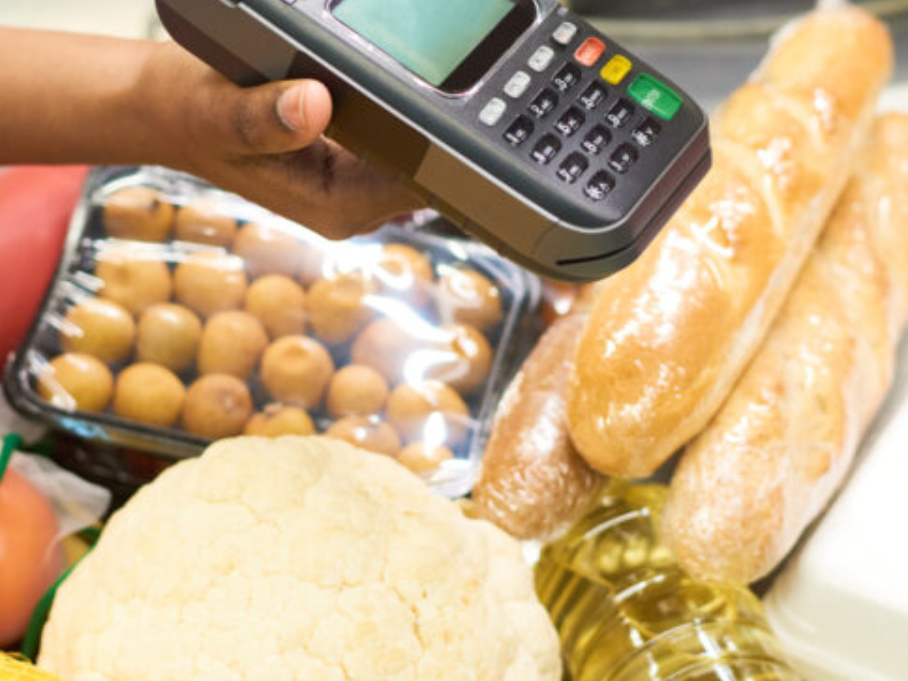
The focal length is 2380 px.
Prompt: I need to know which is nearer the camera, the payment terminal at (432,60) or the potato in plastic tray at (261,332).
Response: The payment terminal

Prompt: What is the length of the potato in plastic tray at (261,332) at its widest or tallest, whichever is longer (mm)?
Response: ~191 millimetres

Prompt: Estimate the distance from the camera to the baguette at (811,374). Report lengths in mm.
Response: ~907 millimetres

